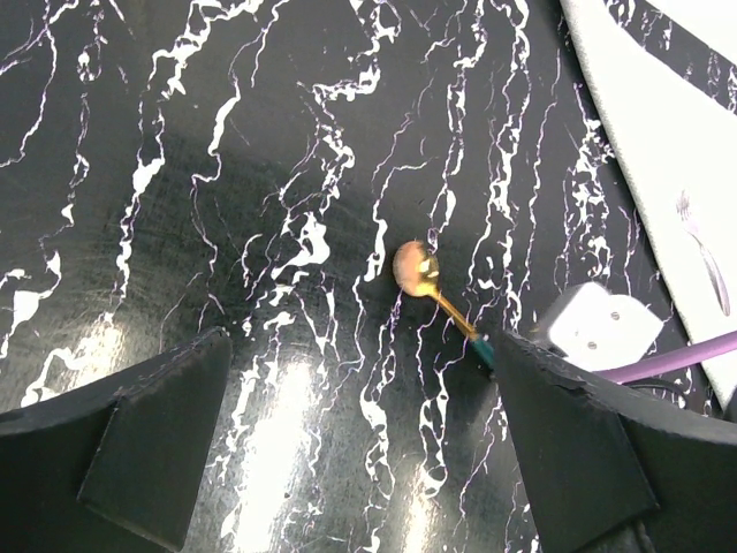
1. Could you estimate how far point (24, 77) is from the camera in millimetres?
Close to 282 mm.
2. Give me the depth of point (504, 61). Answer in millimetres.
Its depth is about 436 mm.
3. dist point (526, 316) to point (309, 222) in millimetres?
It comes to 220 mm.
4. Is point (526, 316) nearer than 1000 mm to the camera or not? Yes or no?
Yes.
